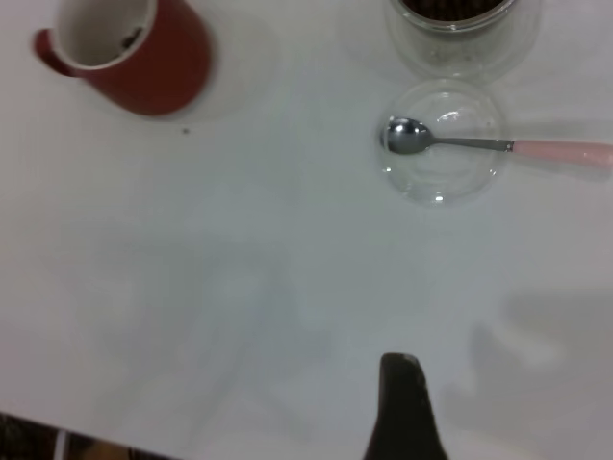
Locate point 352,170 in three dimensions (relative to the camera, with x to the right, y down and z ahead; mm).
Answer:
(33, -42, 419)

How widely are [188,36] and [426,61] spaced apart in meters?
0.17

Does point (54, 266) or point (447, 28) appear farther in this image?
point (54, 266)

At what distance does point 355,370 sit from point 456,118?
18.7 centimetres

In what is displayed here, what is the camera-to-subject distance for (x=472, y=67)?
1.339ft

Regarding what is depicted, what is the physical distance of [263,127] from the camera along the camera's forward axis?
44.0 centimetres

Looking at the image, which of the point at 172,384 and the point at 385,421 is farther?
the point at 172,384

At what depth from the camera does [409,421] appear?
96 mm

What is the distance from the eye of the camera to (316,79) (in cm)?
43.5

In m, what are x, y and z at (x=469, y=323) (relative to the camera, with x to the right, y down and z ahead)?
(0.107, 0.062, 0.386)

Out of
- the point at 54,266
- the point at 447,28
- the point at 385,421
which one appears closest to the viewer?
the point at 385,421

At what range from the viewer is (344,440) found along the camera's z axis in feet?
1.30

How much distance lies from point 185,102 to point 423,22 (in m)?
0.20

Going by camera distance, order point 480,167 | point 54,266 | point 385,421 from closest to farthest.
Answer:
point 385,421
point 480,167
point 54,266

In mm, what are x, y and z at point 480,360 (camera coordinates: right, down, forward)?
(113, 85, 382)

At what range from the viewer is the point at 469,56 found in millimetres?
408

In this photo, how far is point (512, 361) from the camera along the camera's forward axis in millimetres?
377

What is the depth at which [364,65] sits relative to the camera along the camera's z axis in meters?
0.43

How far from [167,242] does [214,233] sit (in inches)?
1.51

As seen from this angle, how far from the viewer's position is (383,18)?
42.8cm

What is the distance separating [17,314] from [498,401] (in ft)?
1.22

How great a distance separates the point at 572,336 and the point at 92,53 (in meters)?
0.36

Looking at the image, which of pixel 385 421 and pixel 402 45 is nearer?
pixel 385 421
